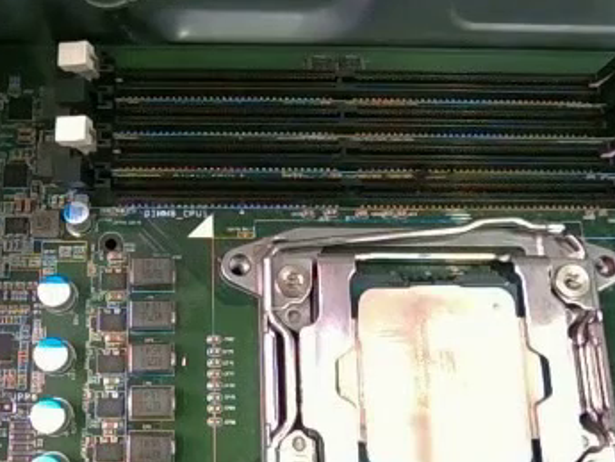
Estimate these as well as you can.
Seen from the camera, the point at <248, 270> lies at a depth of 0.18 m.
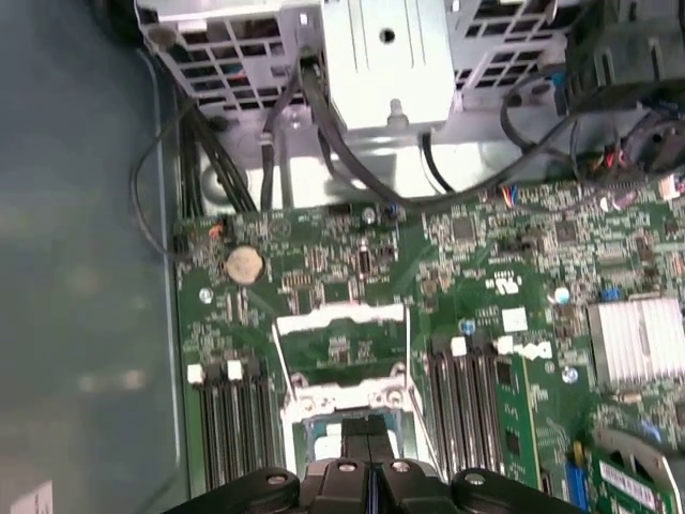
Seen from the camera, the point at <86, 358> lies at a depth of 0.15 m.
